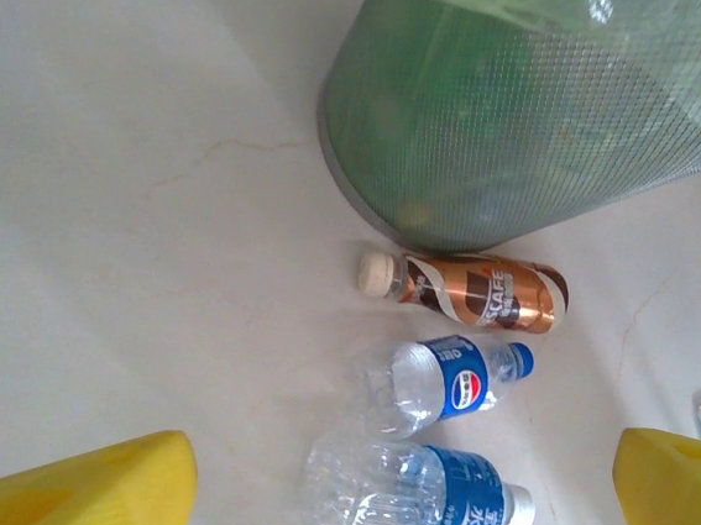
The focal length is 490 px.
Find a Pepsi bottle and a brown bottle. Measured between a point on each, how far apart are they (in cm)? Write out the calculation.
Pepsi bottle: pixel (439, 384), depth: about 31.4 cm
Brown bottle: pixel (484, 290), depth: about 36.0 cm
Gap across the image: about 7.0 cm
Depth gap = 36.0 - 31.4 = 4.6 cm
Distance = sqrt(gap across the image^2 + depth gap^2) = sqrt(7.0^2 + 4.6^2) = 8.4 cm
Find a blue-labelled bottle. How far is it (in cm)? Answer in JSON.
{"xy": [414, 498], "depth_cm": 28.7}
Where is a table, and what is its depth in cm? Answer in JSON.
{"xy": [148, 226], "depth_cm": 30.7}
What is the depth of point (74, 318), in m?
0.276
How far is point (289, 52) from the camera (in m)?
0.392
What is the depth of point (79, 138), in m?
0.301
